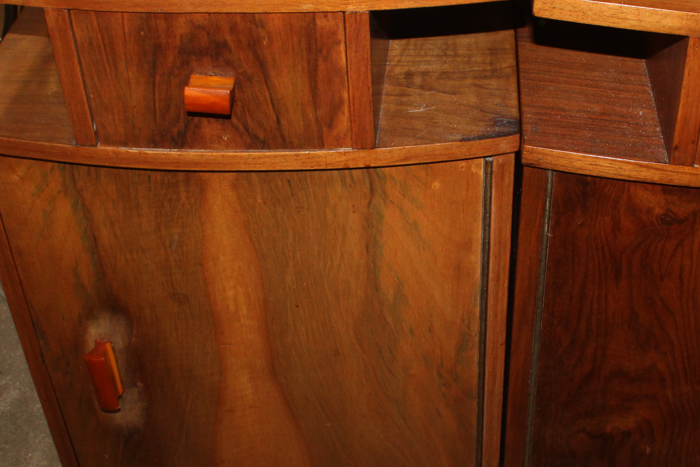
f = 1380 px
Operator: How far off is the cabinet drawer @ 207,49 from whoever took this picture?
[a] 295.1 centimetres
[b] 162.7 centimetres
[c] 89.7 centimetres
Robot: [c] 89.7 centimetres
